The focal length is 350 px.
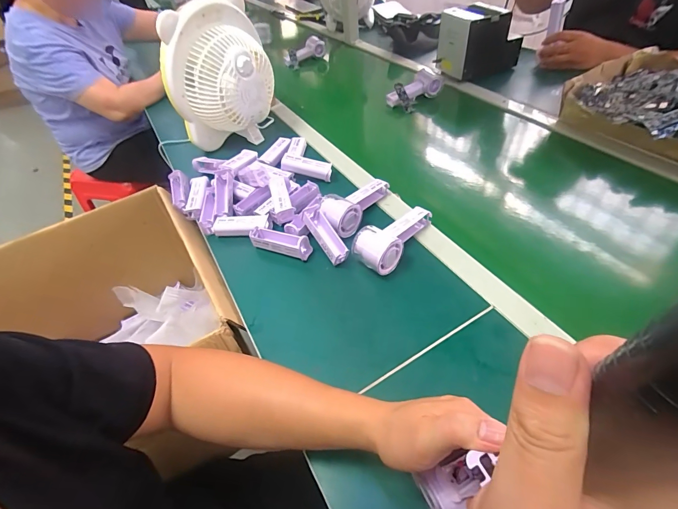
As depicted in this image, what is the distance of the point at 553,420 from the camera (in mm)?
114

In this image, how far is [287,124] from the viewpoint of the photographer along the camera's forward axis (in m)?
0.94

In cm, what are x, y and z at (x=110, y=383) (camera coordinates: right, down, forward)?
(-20.4, 11.5, 31.4)

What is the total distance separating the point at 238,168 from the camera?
0.72 m

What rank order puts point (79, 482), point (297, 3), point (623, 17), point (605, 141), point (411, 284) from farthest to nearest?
point (297, 3) > point (623, 17) > point (605, 141) > point (411, 284) > point (79, 482)

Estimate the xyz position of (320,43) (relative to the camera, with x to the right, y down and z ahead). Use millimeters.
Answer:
(-64, -725, 1211)

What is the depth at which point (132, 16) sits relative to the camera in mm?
1340

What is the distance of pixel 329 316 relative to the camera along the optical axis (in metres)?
0.52

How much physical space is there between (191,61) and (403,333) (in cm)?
66.9

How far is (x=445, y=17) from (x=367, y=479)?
3.440ft

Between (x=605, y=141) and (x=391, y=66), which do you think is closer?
(x=605, y=141)

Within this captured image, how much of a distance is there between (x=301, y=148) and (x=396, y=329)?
49.1cm

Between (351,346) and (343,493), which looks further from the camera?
(351,346)

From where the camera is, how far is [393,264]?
53.0 cm

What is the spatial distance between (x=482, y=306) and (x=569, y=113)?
0.54 m

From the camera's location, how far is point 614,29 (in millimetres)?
1016

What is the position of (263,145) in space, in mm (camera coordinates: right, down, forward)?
(-189, -272, 880)

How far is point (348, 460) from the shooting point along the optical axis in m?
0.37

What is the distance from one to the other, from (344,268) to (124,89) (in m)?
0.99

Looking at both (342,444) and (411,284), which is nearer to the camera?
(342,444)

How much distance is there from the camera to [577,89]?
75.5 centimetres

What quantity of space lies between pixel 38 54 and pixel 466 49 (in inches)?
47.37

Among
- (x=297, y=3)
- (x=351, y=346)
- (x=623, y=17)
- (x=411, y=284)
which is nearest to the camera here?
(x=351, y=346)
